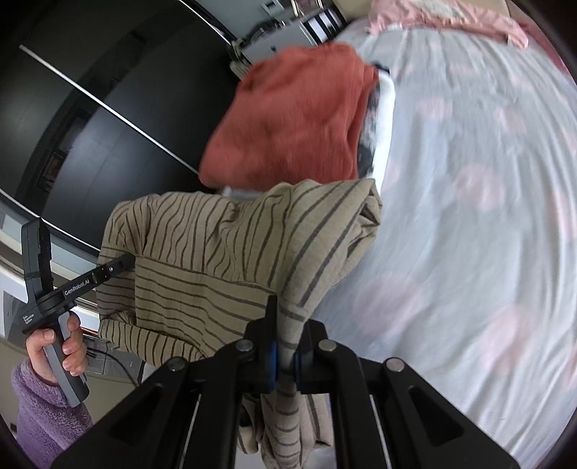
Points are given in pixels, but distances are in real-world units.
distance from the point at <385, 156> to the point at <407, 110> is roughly 13 centimeters
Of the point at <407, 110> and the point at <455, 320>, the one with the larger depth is the point at <407, 110>.
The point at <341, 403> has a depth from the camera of 5 centimeters.
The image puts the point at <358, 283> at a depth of 24 centimeters.
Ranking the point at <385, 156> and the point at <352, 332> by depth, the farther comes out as the point at <385, 156>.
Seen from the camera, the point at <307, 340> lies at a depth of 8 centimeters.
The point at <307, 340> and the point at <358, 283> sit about 17 centimeters from each other.
